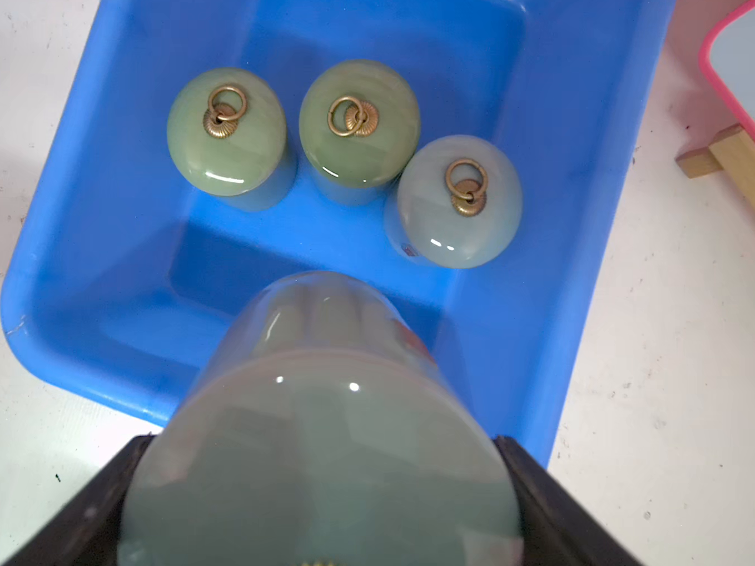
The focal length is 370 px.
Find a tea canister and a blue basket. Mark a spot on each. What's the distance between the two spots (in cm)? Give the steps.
Tea canister: at (227, 141), depth ≈ 23.8 cm
Blue basket: at (516, 11), depth ≈ 32.8 cm
Gap across the image ≈ 26.4 cm
Depth gap = 32.8 - 23.8 = 9.0 cm
Distance = sqrt(gap across the image^2 + depth gap^2) = sqrt(26.4^2 + 9.0^2) = 27.9 cm
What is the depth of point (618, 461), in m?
0.317
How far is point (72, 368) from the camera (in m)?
0.201
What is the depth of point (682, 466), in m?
0.316
